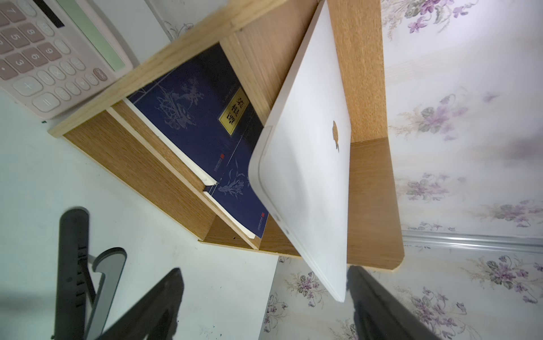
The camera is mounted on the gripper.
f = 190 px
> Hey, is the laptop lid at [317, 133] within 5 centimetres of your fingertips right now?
No
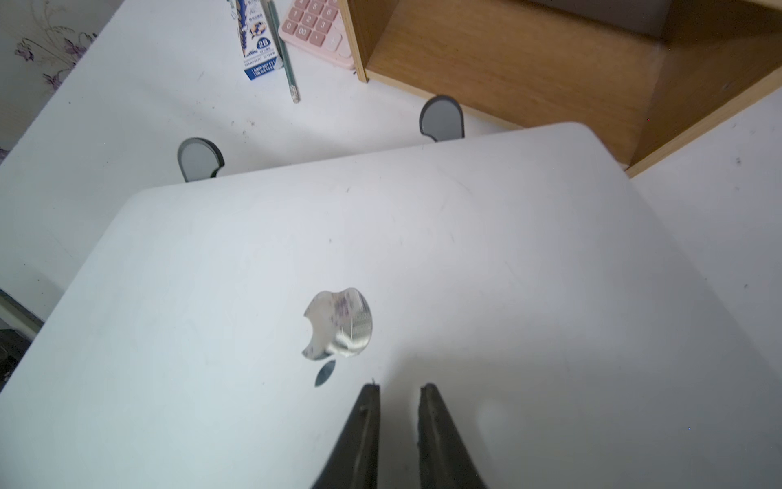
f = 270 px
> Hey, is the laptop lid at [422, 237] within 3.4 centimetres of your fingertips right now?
No
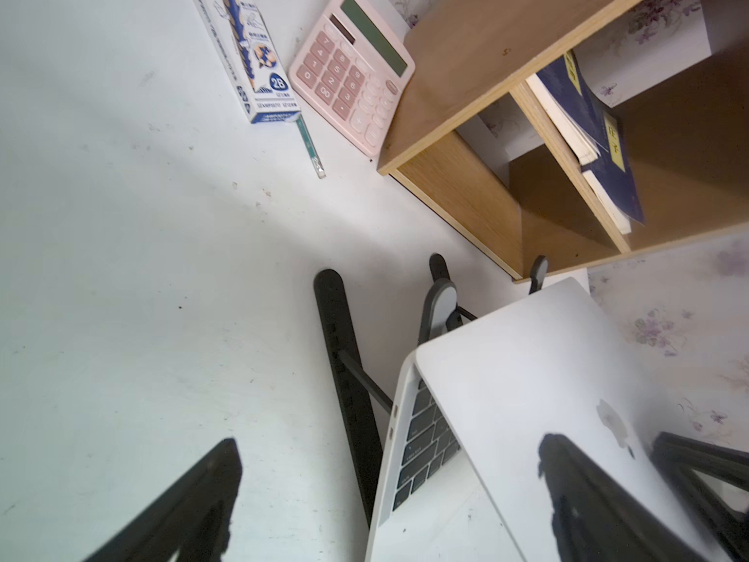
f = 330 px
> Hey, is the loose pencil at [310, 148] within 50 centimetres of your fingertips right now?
Yes
